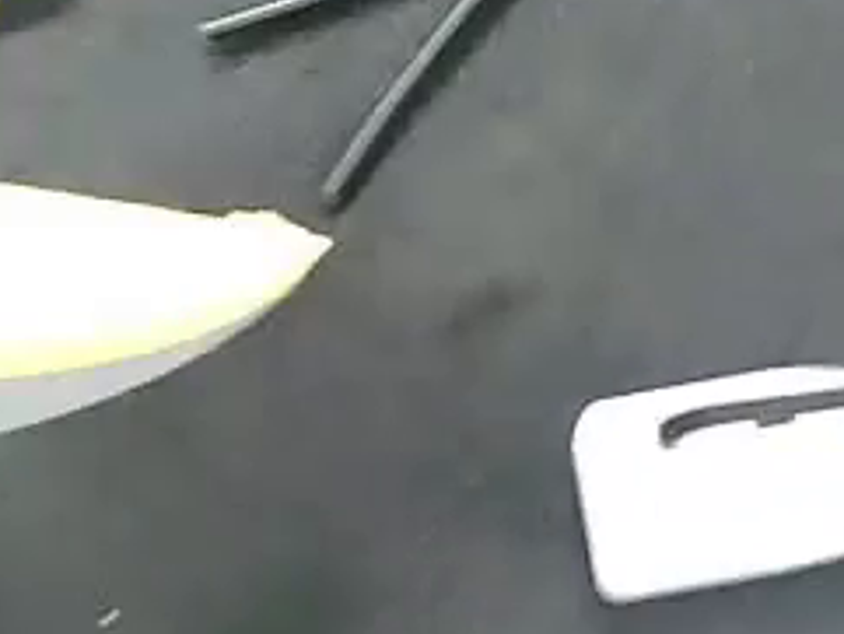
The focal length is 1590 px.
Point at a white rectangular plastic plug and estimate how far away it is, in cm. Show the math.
Position in the image: (744, 474)
Opposite edges: (737, 375), (772, 571)
Apparent size = √((772 - 737)² + (571 - 375)²) = 199 px
True size ≈ 3.4 cm
Distance = focal length × true size / apparent size = 1590 × 3.4 / 199 = 27.2 cm
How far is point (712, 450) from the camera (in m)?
0.248
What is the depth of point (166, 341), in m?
0.189
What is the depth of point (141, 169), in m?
0.269
